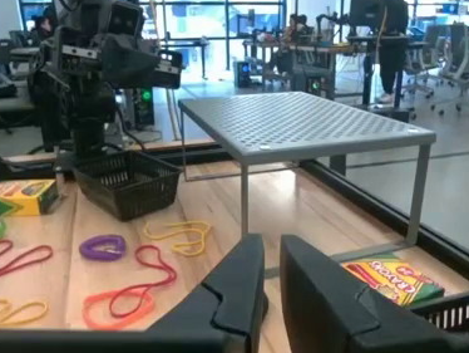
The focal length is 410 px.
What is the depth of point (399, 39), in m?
3.89
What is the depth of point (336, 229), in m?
0.52
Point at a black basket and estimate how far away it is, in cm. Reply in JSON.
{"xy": [129, 196], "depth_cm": 54.3}
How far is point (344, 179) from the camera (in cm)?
63.9
